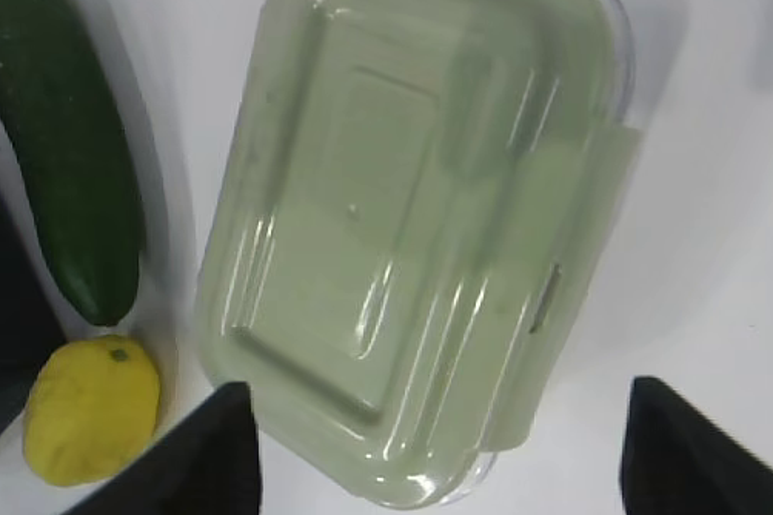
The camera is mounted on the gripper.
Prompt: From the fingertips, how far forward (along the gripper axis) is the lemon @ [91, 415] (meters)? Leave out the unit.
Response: 0.143

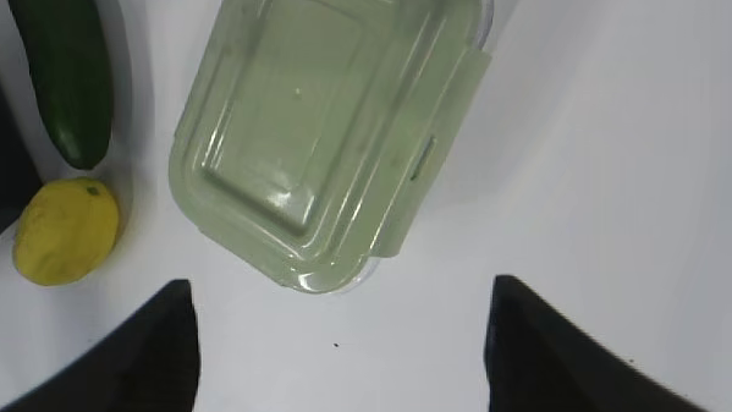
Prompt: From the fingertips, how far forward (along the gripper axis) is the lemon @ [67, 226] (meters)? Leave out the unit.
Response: 0.181

